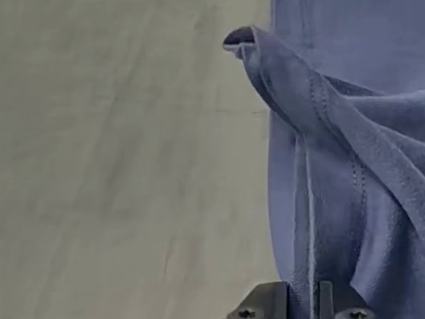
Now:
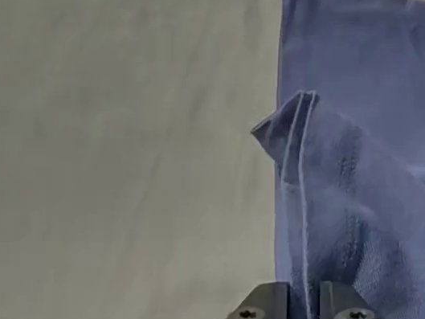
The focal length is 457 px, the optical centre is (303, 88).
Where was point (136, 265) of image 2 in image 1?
out of view
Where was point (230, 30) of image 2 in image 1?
[176, 47]
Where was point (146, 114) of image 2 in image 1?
[55, 168]
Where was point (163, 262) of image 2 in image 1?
out of view
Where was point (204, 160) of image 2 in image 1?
[124, 237]
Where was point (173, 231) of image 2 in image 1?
out of view
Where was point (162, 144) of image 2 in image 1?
[71, 212]
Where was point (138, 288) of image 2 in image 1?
out of view
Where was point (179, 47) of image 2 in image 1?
[107, 72]
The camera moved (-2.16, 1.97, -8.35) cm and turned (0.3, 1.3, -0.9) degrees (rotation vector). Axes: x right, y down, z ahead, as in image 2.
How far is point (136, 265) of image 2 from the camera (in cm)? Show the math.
In image 1: out of view, so can't triangulate
Estimated depth: about 20.6 cm
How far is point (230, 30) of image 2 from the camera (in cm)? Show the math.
In image 1: (176, 47)
Lens distortion: small
Without the rotation = (176, 47) rotated by (-0.3, -1.3, 0.9) degrees = (165, 47)
Parallax in x = 165 - 230 = -65 px
Pixels from centre = 165 - 303 = -138 px
Depth = (focal length * move right - pixels from centre * move ahead) / parallax = (457 * (-2.16) - (-138) * (-8.35)) / (-65) = (-987.12 - 1152.3) / (-65) = -2139.42 / (-65) = 32.9 cm
